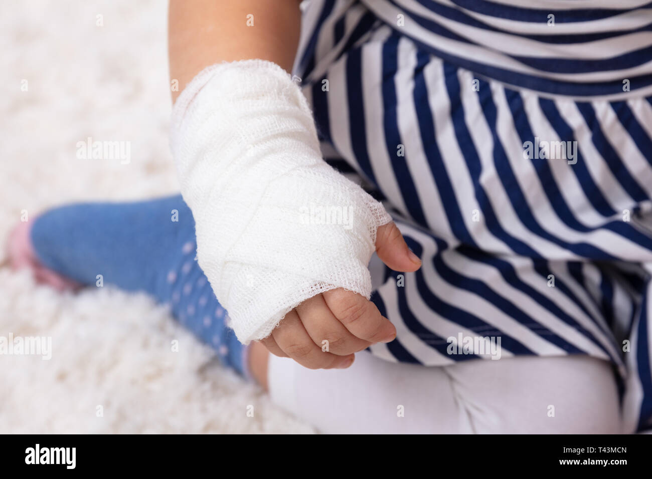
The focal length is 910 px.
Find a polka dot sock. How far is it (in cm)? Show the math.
Location: (139, 261)
Opposite edges: (49, 210), (245, 347)
Size in pixels = sqrt((245 - 49)^2 + (347 - 210)^2) = 239 px
Real size: about 12.5 cm
Distance = focal length * real size / size in pixels = 910 * 12.5 / 239 = 47.6 cm
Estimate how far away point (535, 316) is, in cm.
39.6
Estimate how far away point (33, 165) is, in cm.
53.2
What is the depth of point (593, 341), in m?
0.392
